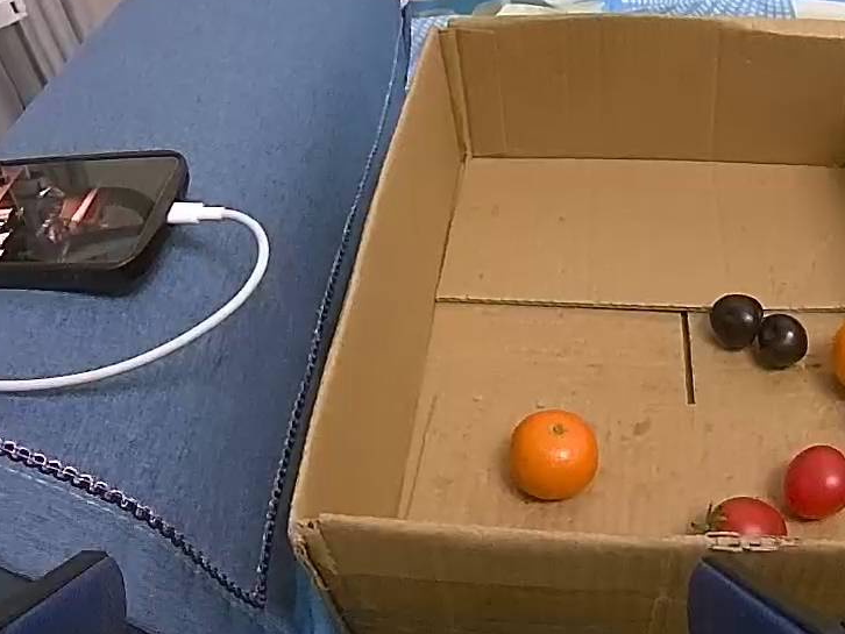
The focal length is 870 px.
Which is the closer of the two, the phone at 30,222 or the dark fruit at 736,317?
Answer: the phone
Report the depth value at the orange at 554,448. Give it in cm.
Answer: 35.4 centimetres
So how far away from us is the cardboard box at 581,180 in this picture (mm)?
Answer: 514 millimetres
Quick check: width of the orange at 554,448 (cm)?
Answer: 3.7 centimetres
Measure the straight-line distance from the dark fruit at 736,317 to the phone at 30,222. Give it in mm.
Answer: 327 millimetres
